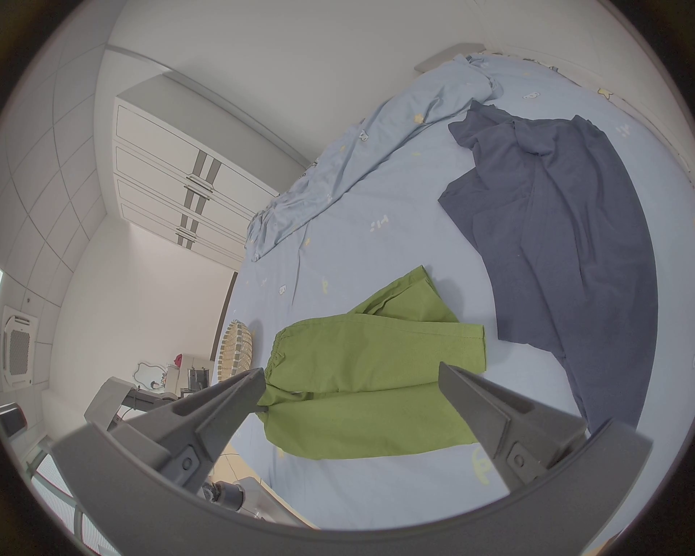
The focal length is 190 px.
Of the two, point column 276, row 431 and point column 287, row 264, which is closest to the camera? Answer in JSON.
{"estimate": "point column 276, row 431"}
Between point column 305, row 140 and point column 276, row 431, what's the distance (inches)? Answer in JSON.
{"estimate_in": 71.0}
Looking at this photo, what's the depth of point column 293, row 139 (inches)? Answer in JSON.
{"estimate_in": 51.8}
